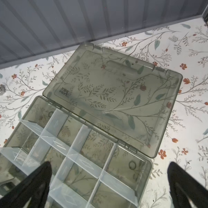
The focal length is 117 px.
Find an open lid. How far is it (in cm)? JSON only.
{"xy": [111, 86], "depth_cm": 31.9}
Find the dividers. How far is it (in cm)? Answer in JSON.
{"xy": [56, 122], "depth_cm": 27.4}
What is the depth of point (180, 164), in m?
0.239
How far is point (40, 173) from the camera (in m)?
0.076
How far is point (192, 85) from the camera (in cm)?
28.5
